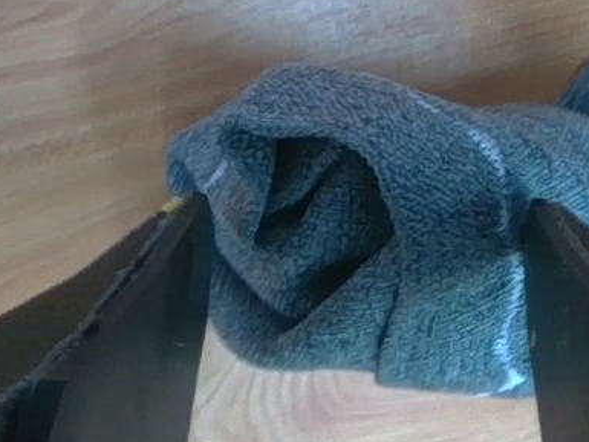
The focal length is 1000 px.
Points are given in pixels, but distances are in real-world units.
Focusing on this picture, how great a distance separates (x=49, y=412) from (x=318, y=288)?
0.084 metres

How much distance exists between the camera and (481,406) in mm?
230

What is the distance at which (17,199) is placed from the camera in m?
0.184

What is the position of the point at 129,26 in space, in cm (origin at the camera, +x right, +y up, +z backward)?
(-3.0, 3.6, -18.2)

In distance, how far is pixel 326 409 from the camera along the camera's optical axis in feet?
0.713

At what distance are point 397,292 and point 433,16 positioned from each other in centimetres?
7.2

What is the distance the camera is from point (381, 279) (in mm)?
154

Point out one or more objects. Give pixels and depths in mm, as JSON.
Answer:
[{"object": "napkin", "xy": [390, 230], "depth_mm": 159}]

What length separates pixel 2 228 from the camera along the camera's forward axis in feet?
0.606

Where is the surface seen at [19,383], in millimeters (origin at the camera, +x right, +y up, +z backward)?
(-22, -13, -84)

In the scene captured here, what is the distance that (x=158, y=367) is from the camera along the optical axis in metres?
0.120

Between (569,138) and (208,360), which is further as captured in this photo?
(208,360)

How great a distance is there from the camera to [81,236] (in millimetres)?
190

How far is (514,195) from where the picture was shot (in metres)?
0.151

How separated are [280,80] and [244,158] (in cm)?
1.4

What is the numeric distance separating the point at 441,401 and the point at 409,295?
80 mm
